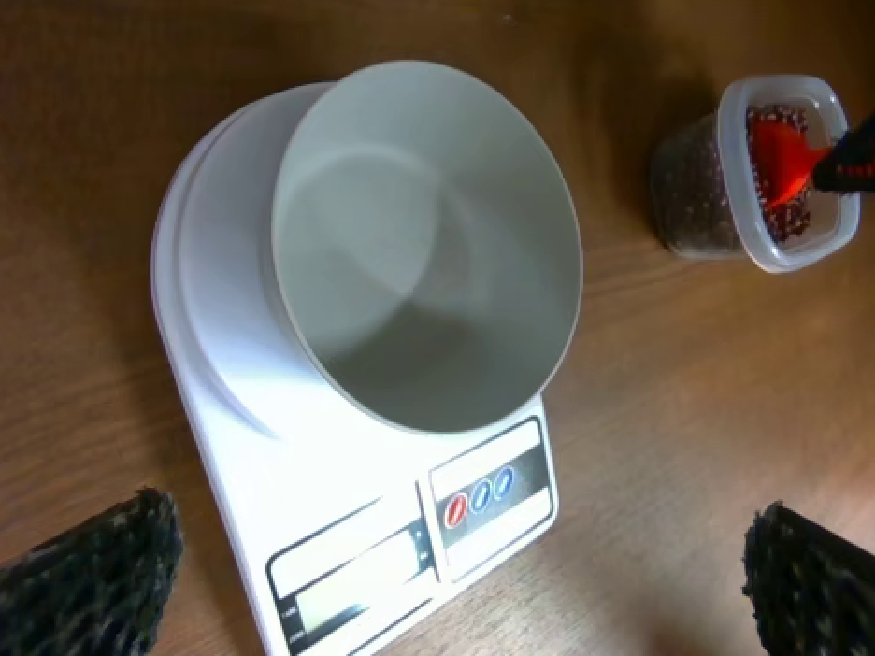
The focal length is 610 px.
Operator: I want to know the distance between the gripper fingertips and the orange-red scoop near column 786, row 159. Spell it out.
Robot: Thirty-nine centimetres.
